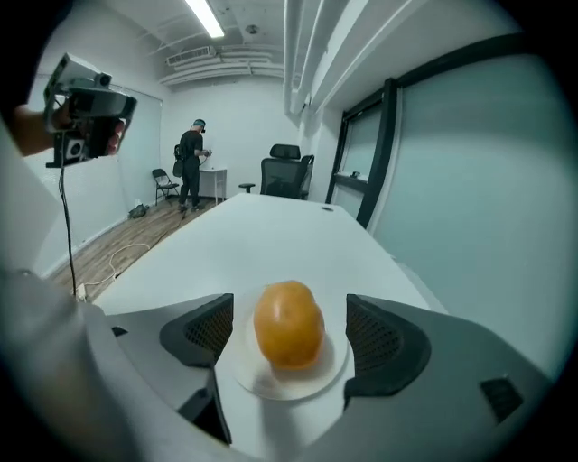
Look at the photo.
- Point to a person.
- x=191, y=167
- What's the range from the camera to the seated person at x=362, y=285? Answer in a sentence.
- I don't see a seated person.
